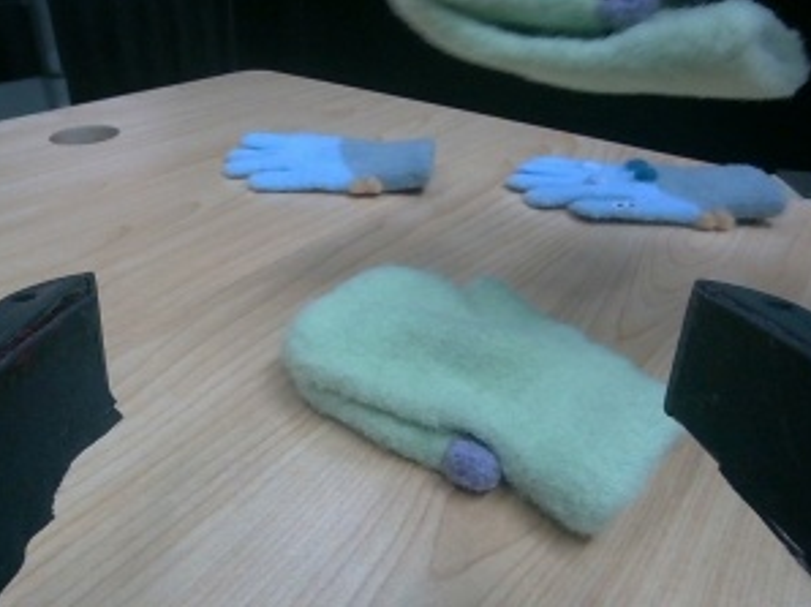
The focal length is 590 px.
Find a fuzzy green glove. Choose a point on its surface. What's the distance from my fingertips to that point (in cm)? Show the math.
Where the fingertips would meet: pixel (382, 319), depth ≈ 11.4 cm
Fuzzy green glove: pixel (431, 360), depth ≈ 17.7 cm
Forward = object depth − fingertip depth = 17.7 − 11.4 = 6.3 cm
Right of the fingertips ≈ 2.0 cm
Down from the fingertips ≈ 1.6 cm
Distance = √(forward² + right² + down²) = √(6.3² + 2.0² + 1.6²) = 6.8 cm
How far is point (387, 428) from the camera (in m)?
0.173
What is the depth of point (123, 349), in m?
0.215
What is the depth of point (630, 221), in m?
0.312
